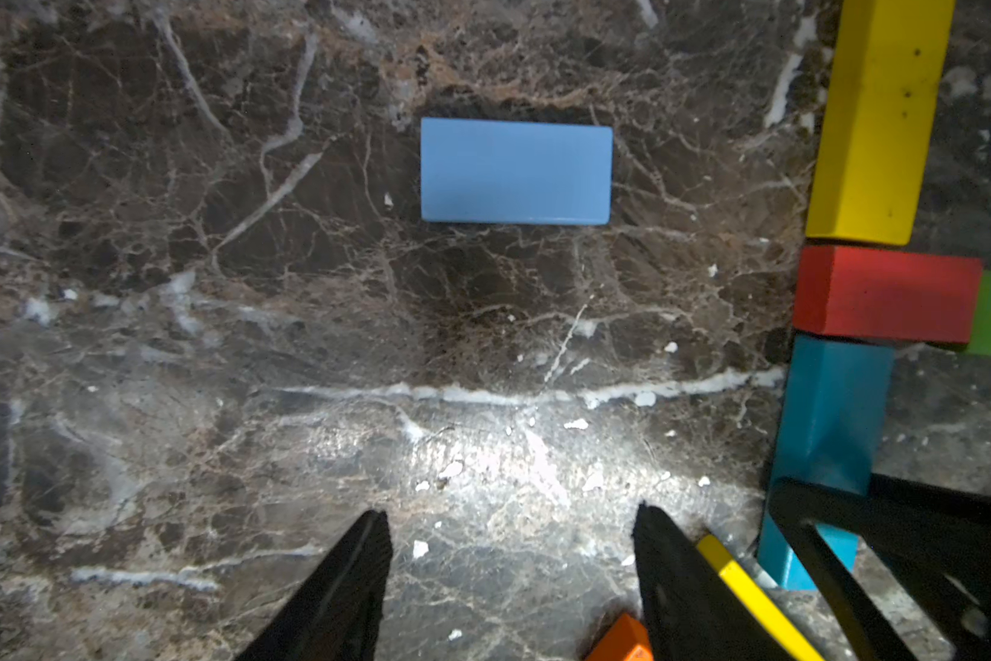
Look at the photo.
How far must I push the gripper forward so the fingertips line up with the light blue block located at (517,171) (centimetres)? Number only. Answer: 6.8
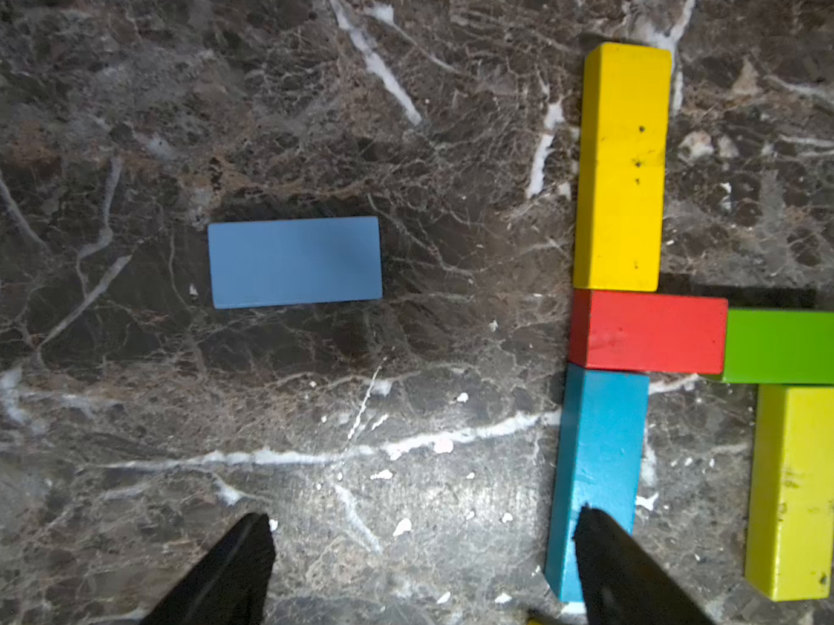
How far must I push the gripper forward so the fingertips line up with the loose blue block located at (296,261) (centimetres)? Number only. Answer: 7.5
